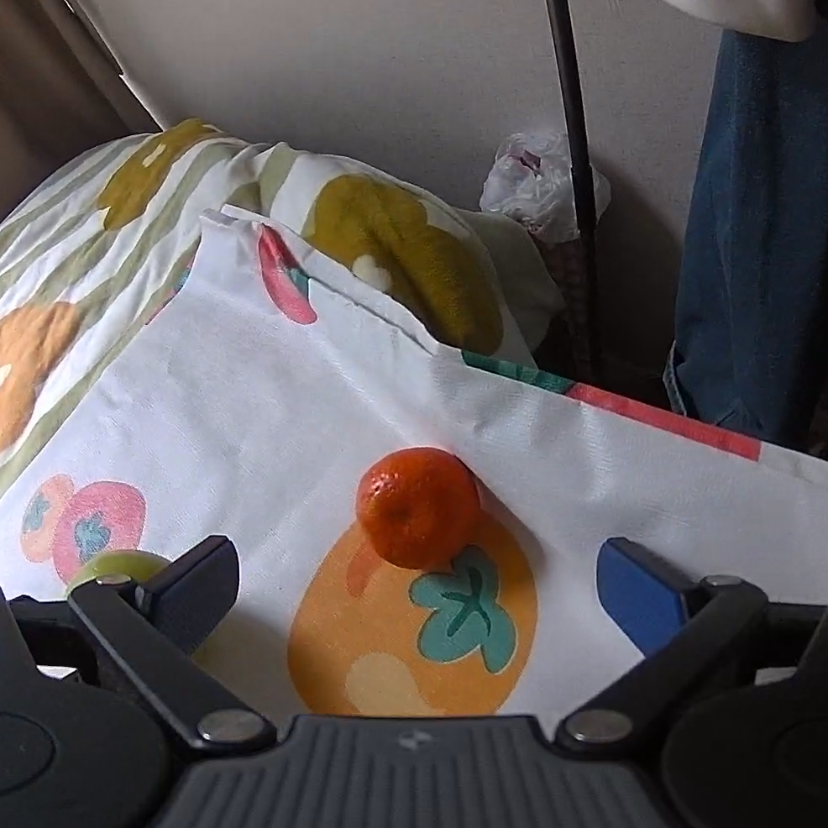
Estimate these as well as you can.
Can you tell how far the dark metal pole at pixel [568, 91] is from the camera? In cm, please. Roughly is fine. Estimated at 43 centimetres.
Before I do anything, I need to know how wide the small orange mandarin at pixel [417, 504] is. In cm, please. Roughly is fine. I'd say 4 centimetres.
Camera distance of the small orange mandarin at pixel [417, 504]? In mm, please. 186 millimetres from the camera.
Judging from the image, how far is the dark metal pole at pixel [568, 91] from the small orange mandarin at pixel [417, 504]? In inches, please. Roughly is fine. Looks like 15 inches.
